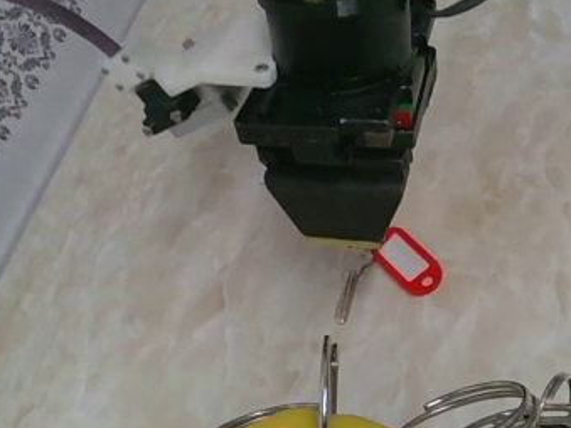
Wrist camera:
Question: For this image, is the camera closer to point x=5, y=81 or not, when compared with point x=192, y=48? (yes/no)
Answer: no

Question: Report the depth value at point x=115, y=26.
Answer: 71.4 cm

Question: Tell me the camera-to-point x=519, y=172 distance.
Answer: 33.6 cm

